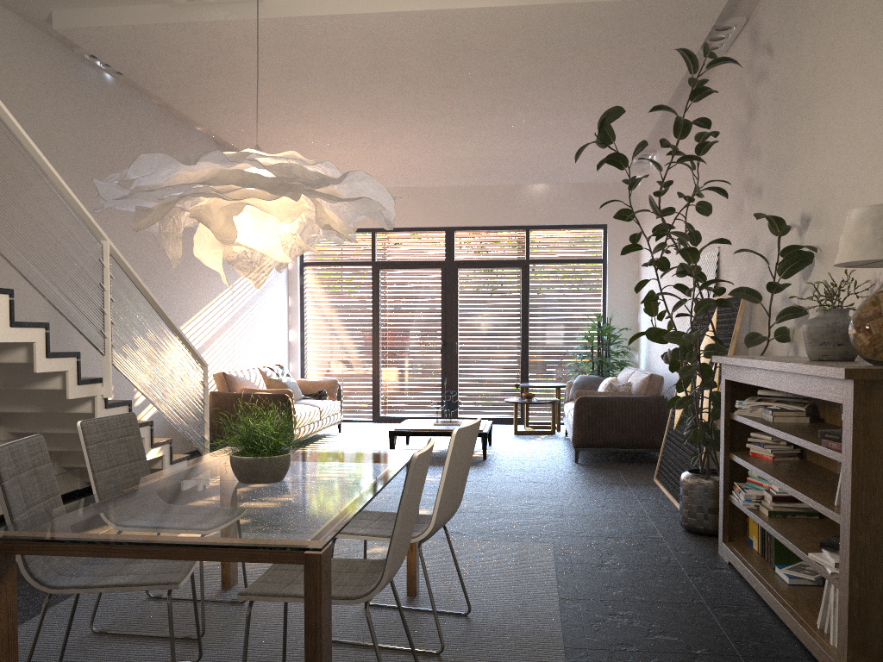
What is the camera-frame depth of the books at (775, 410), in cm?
419.6
